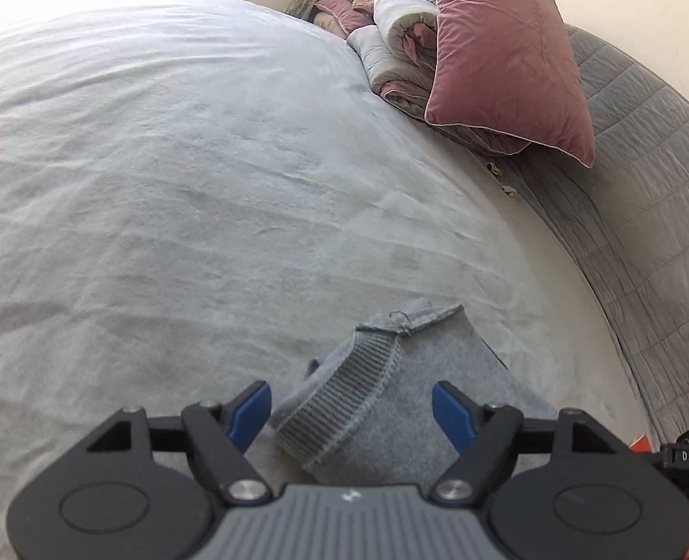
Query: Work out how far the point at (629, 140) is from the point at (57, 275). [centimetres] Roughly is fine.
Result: 114
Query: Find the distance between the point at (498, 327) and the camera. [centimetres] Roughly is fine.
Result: 36
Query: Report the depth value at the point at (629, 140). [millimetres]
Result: 674
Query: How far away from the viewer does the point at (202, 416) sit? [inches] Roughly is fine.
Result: 3
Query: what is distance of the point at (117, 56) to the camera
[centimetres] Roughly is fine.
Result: 29
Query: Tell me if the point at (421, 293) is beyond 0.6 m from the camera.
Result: No
